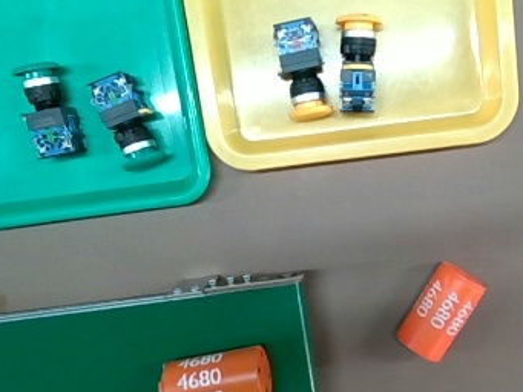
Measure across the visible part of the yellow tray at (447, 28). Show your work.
True span ≈ 26.4 cm
Edges: (191, 32), (512, 9)
Span in the image = √((512 - 191)² + (32 - 9)²) = 322 px
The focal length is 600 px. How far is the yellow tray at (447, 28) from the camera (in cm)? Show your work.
Distance from the camera = focal length × true span / span in the image = 600 × 26.4 / 322 = 49.2 cm
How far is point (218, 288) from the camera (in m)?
0.491
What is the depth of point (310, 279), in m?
0.554
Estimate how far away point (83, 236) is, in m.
0.550
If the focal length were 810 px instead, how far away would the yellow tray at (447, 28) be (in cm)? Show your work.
Distance from the camera = focal length × true span / span in the image = 810 × 26.4 / 322 = 66.4 cm
